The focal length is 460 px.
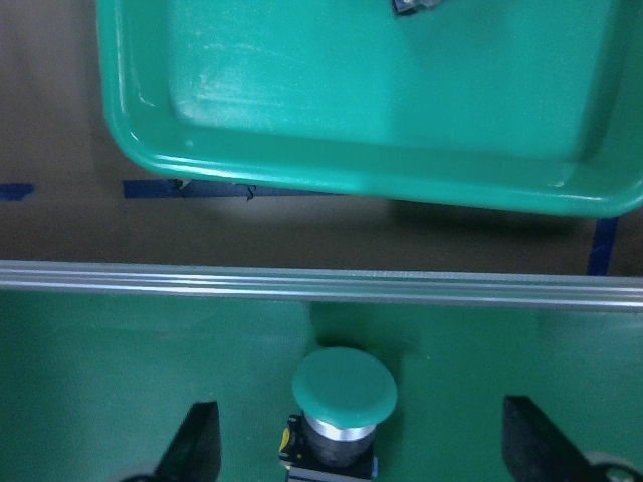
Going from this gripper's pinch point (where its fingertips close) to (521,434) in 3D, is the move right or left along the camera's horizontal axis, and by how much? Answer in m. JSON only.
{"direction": "right", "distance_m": 0.044}

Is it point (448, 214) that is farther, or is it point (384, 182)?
point (448, 214)

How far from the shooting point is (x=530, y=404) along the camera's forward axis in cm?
13.8

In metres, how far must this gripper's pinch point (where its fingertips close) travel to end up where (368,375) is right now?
0.031

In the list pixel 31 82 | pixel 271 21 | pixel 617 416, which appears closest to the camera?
pixel 617 416

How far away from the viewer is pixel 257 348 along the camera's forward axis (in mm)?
197

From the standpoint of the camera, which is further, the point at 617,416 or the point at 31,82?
the point at 31,82

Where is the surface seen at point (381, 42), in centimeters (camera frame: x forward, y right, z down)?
(21.4, 2.5, -9.0)

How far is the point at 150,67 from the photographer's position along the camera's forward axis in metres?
0.217

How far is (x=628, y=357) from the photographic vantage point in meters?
0.183

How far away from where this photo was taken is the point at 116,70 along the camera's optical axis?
206 mm

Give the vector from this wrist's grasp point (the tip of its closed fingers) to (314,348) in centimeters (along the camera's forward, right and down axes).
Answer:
(3.5, -1.6, -1.4)

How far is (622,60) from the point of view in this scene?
8.08 inches

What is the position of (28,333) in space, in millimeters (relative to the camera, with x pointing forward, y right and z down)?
(204, -132, 42)

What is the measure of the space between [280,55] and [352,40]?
0.034 meters

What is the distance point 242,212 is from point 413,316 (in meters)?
0.112

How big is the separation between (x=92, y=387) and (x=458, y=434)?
165mm

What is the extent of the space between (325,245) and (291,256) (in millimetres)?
20

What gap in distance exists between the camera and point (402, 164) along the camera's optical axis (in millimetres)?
218

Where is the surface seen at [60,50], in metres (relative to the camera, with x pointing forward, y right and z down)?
(0.230, -0.133, -0.093)

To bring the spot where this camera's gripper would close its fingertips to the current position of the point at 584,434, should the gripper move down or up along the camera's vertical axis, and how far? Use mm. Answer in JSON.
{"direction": "down", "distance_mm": 23}

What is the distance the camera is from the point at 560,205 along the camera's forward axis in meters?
0.207

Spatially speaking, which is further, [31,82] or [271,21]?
[31,82]

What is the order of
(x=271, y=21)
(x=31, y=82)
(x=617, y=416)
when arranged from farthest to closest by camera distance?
(x=31, y=82) > (x=271, y=21) > (x=617, y=416)

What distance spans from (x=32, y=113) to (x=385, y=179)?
187 mm

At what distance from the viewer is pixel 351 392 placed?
0.184 metres

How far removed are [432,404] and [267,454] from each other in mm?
80
